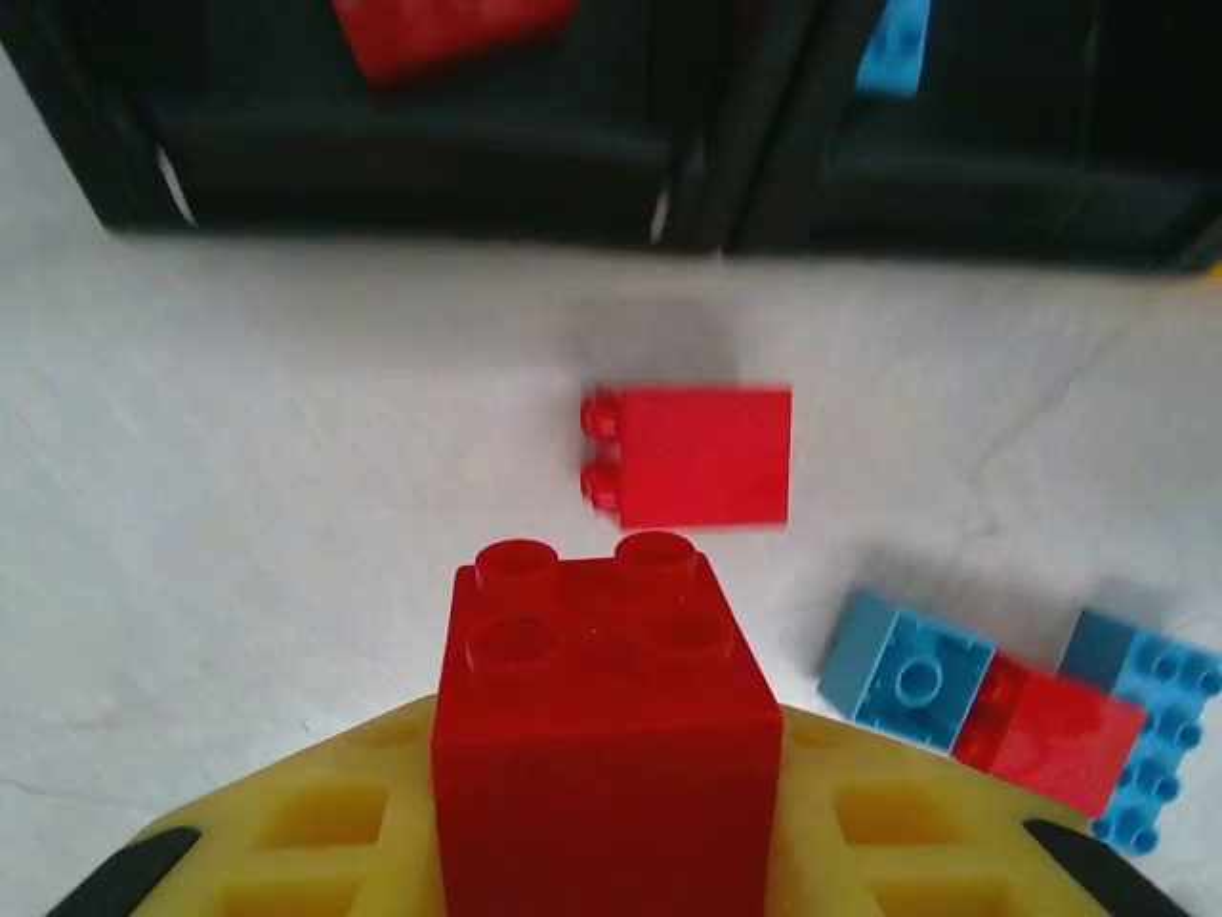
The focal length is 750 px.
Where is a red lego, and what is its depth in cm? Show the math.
Location: (608, 725)
Endpoints: (436, 725), (781, 725)
Apparent span = 781 - 436 = 345 px
Actual span ≈ 3.0 cm
Distance = focal length · actual span / apparent span = 750 · 3.0 / 345 = 6.5 cm
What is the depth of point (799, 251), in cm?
16.0
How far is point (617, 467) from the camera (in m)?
0.167
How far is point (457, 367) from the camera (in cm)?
18.2
